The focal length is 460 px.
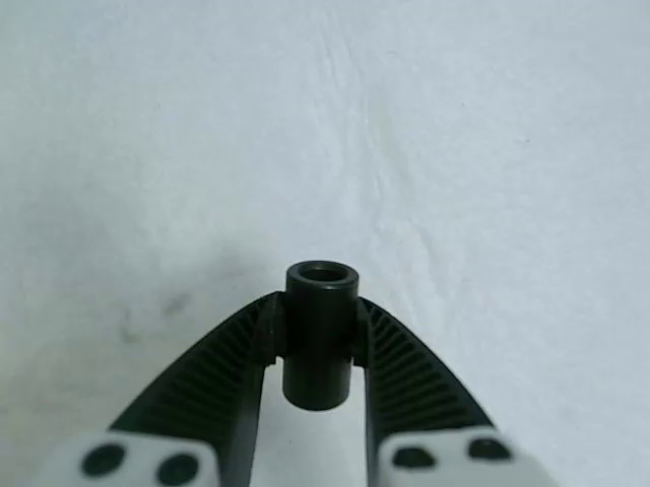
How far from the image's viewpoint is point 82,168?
195mm

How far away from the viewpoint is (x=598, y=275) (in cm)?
17.1

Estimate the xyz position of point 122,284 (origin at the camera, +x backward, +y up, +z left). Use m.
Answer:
(-0.184, -0.016, 0.085)

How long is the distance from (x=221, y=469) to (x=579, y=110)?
0.18 metres

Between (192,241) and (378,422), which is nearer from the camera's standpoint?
(378,422)

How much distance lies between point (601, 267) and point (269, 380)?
132 millimetres

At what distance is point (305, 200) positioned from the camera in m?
0.18

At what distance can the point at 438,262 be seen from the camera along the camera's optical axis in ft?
0.58

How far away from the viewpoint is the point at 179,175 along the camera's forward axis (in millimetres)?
192

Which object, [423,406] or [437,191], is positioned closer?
[423,406]

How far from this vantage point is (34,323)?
0.601 ft

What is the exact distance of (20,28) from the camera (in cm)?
21.1

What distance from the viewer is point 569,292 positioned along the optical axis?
0.563 ft

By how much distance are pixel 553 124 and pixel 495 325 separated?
0.271 feet

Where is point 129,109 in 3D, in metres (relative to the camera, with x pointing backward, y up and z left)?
(-0.199, 0.058, 0.089)

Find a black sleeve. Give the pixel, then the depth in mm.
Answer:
[321,331], 126 mm
